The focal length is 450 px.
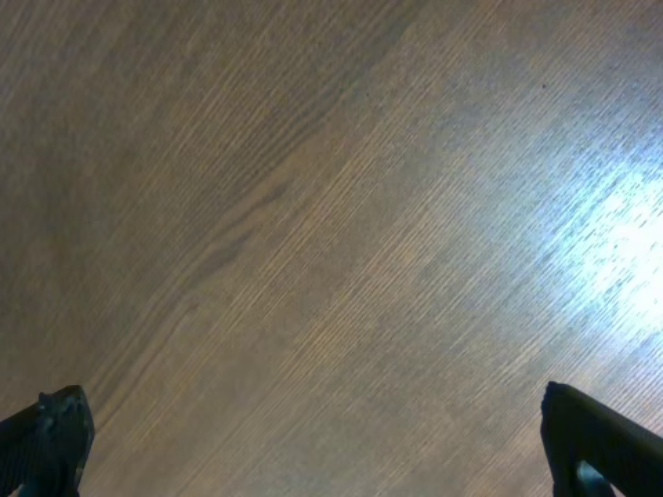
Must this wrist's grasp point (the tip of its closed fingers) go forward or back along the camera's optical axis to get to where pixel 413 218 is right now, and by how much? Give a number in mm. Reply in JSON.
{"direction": "forward", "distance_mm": 181}

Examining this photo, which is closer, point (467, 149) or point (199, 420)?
point (467, 149)

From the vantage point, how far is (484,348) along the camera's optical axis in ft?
0.955

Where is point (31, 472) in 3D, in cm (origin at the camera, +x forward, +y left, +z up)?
(7.7, 5.4, -4.1)

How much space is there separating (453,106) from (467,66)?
0.023 metres

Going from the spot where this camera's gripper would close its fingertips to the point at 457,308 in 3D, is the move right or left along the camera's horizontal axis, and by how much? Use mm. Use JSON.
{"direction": "right", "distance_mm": 85}

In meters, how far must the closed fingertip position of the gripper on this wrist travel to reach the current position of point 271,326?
0.196

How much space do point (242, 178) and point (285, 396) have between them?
0.476 ft

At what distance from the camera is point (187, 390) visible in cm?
29.4

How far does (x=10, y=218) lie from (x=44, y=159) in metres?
0.046

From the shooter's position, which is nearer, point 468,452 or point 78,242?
point 78,242

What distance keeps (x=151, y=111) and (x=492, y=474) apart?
12.71 inches

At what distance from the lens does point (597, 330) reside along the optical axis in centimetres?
29.0

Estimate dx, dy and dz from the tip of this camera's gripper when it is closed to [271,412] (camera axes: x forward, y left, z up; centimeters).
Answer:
(20.3, 3.5, -7.5)

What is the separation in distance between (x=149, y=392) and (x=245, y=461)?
0.081 meters

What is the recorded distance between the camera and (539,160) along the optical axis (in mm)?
270

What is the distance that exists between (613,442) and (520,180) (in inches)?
8.74

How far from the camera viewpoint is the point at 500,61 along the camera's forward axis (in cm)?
26.0

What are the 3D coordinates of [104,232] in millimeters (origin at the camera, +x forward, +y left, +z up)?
(276, 144, 10)

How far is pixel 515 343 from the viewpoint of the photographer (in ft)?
0.954

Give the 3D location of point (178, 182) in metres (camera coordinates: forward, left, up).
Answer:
(0.271, 0.094, 0.040)

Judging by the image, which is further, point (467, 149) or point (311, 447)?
point (311, 447)

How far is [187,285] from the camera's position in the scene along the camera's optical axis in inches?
11.10

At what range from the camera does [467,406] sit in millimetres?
298

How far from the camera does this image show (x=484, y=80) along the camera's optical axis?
0.262 m
